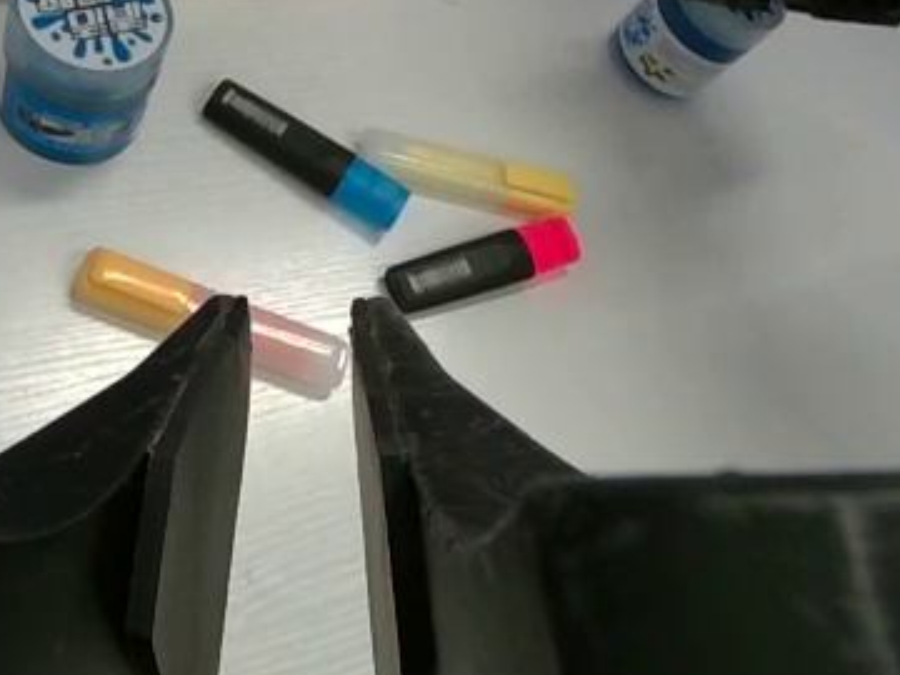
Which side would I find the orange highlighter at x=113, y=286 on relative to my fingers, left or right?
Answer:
I'd say left.
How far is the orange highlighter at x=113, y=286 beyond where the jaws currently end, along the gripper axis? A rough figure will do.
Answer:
Something like 14cm.
